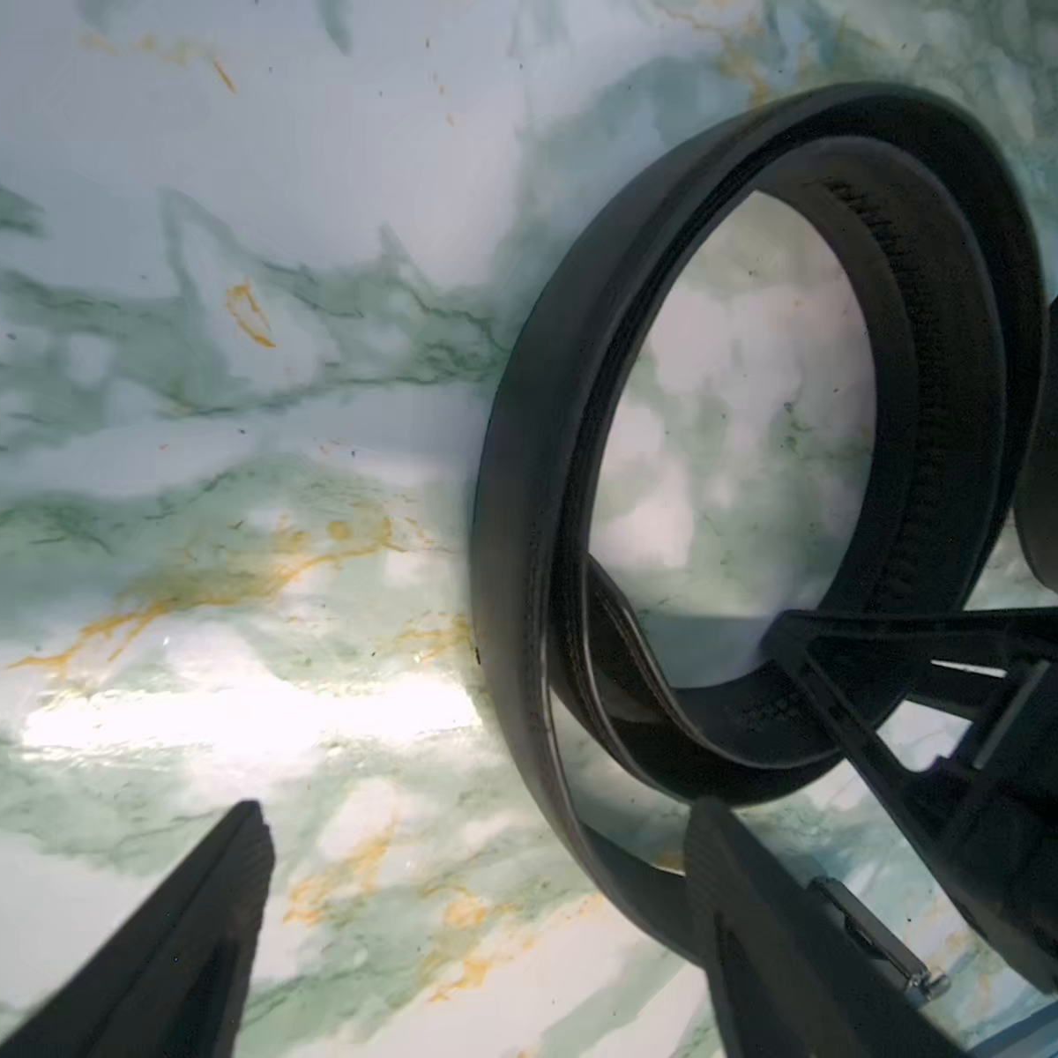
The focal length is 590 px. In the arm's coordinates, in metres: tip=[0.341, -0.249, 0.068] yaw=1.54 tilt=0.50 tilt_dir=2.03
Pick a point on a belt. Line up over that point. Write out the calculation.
Belt: at (875, 160)
Going straight down, the gripper lands at: (368, 672)
Error right in the image ≈ 0.117 m
Error up in the image ≈ 0.111 m
Image right, in the arm's axes = (cos(yaw), sin(yaw)) = (cos(1.54), sin(1.54)) = (0.031, 1.000)
Image up, in the arm's axes = (-sin(yaw), cos(yaw)) = (-1.000, 0.031)
Move = error right × image right + error up × image up = 0.117 × (0.031, 1.000) + 0.111 × (-1.000, 0.031) = (-0.107, 0.120) m
Goal = tip + move = (0.341, -0.249) + (-0.107, 0.120) = (0.234, -0.129) m
Length of the move = √((-0.107)² + 0.120²) = 0.161 m
Lined up before moving (within 0.02 m)? 0.161 ≥ 0.02, so no
